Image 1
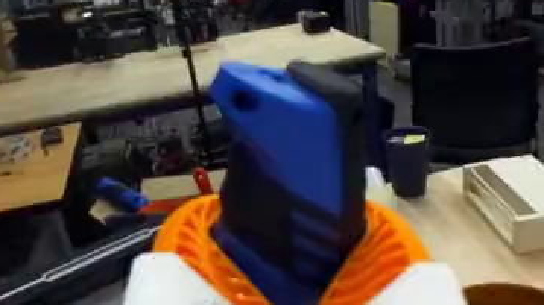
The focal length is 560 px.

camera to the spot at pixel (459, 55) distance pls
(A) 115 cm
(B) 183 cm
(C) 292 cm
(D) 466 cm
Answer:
(B) 183 cm
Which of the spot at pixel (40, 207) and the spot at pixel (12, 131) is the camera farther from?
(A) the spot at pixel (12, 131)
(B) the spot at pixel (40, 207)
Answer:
(A) the spot at pixel (12, 131)
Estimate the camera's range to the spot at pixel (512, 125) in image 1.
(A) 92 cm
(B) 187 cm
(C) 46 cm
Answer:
(B) 187 cm
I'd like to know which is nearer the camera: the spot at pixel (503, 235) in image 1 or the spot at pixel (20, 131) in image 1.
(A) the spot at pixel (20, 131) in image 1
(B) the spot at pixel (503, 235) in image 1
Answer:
(B) the spot at pixel (503, 235) in image 1
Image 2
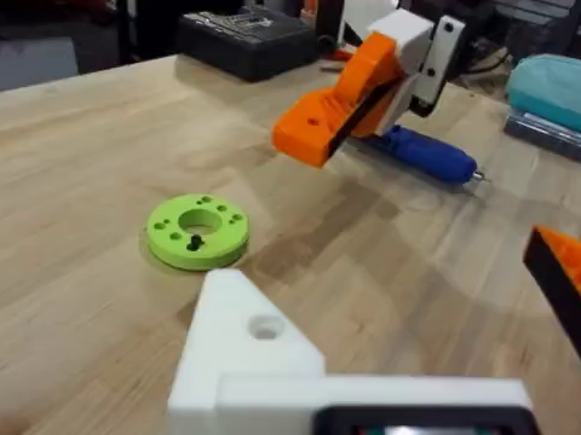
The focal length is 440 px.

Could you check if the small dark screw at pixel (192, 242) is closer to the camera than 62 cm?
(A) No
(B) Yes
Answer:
(B) Yes
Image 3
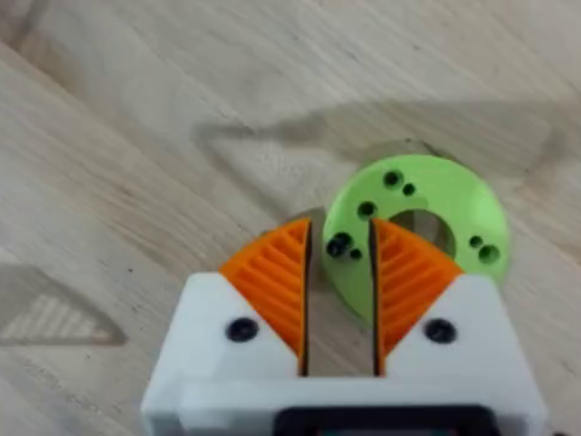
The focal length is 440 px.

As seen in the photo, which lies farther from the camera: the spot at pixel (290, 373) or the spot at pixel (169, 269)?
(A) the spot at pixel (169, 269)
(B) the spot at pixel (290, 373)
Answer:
(A) the spot at pixel (169, 269)
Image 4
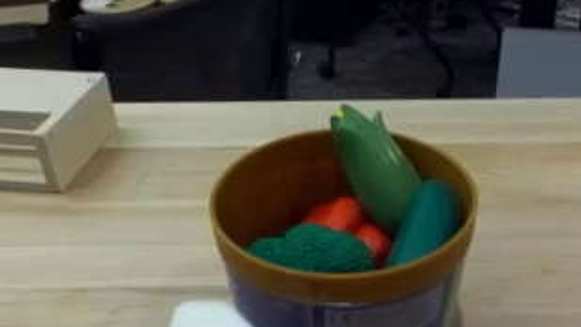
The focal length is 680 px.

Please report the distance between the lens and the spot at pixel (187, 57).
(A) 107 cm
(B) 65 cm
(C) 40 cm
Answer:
(A) 107 cm
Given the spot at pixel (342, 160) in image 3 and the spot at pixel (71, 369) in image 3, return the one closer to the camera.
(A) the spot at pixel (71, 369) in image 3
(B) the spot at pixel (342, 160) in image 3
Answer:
(B) the spot at pixel (342, 160) in image 3
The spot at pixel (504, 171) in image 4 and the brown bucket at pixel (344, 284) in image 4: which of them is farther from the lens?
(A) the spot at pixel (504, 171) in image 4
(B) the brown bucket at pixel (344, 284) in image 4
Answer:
(A) the spot at pixel (504, 171) in image 4
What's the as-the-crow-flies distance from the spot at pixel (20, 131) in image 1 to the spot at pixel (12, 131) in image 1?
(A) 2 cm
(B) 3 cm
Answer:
(B) 3 cm
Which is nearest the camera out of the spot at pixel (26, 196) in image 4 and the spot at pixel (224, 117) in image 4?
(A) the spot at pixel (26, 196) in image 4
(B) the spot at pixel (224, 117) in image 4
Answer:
(A) the spot at pixel (26, 196) in image 4
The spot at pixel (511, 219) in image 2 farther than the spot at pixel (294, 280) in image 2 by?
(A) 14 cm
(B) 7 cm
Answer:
(A) 14 cm
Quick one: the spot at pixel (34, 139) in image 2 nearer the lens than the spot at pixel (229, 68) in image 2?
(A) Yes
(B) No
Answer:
(A) Yes
